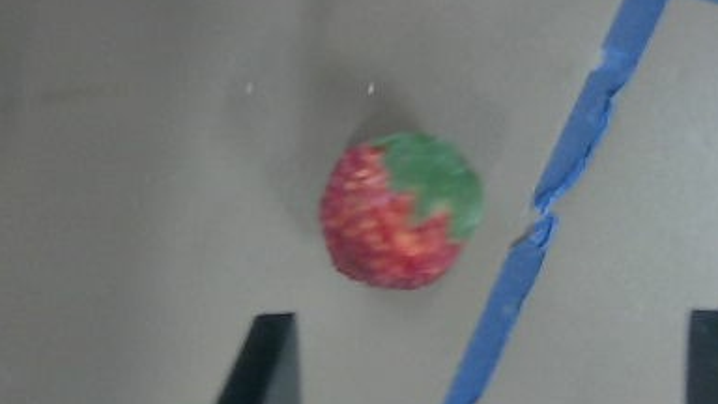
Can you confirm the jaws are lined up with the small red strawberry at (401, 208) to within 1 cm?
no

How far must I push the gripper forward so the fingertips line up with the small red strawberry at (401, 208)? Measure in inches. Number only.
1.1

